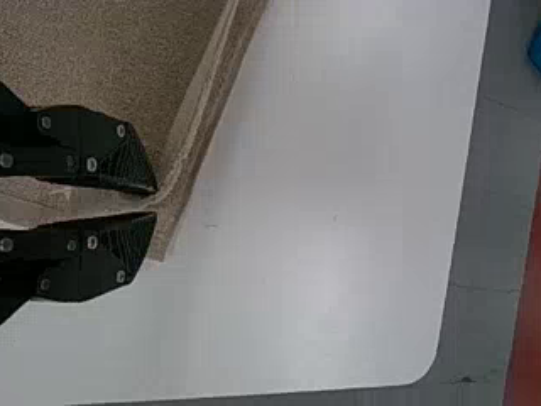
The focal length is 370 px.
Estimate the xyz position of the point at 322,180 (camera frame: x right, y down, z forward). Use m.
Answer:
(0.046, -0.020, 0.324)

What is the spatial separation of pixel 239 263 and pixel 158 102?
13.6 centimetres

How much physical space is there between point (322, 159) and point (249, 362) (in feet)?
0.600

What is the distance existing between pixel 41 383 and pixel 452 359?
1.711 m

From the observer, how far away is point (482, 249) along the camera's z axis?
1598 millimetres

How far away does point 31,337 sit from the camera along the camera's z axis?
9.53 inches

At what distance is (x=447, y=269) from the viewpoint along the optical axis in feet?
1.281

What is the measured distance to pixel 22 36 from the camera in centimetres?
22.4

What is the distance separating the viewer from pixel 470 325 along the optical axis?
5.235 ft

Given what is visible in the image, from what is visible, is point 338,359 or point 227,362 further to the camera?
point 338,359

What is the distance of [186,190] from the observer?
269 mm

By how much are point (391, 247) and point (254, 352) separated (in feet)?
0.537

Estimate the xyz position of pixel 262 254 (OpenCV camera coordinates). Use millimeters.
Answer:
(-6, 43, 305)

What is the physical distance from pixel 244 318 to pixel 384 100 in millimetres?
237

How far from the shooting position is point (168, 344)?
278mm

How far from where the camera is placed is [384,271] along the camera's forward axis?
357mm

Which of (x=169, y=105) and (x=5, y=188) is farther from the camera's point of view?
(x=169, y=105)

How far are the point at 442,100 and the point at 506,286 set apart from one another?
5.507 ft

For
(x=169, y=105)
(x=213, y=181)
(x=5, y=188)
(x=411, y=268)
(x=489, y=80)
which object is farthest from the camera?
(x=489, y=80)

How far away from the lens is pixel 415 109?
362 millimetres

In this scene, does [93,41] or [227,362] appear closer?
[93,41]

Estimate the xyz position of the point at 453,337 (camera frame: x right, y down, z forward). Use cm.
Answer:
(79.2, 58.0, 155.6)

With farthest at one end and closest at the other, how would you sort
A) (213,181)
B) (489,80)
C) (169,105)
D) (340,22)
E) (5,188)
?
1. (489,80)
2. (340,22)
3. (213,181)
4. (169,105)
5. (5,188)
